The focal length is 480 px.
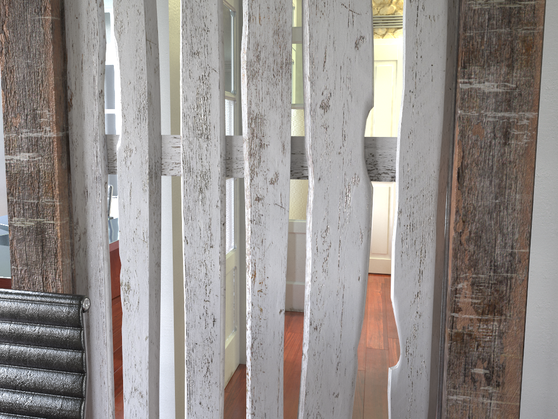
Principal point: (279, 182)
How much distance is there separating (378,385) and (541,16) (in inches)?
86.2

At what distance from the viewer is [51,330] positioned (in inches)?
44.0

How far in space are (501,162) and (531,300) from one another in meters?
0.35

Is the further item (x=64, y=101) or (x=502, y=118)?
(x=64, y=101)

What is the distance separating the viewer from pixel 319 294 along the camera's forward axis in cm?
134

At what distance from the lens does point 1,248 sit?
10.0ft

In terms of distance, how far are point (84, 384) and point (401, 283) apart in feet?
2.68

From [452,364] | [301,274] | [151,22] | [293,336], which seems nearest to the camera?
[452,364]

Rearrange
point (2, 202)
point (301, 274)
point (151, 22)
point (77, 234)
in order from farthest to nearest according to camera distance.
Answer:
point (2, 202) → point (301, 274) → point (77, 234) → point (151, 22)

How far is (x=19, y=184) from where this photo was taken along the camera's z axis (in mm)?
1439

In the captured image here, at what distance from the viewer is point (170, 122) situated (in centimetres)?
166

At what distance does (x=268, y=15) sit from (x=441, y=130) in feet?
1.79

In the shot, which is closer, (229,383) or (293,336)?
(229,383)

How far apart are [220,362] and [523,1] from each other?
1.24 metres

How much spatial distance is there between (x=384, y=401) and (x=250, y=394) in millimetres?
1406

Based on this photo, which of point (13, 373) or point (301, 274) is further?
point (301, 274)

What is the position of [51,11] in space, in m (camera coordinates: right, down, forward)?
(-0.64, -0.48, 1.36)

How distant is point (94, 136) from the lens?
4.65 ft

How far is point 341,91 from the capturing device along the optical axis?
1270 millimetres

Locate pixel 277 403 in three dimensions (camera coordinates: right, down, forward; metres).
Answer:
(0.00, 0.64, 1.39)

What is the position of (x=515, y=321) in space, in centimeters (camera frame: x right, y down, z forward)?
(59, 34, 120)

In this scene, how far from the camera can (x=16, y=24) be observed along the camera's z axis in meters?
1.39

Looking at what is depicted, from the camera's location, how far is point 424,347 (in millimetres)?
1296
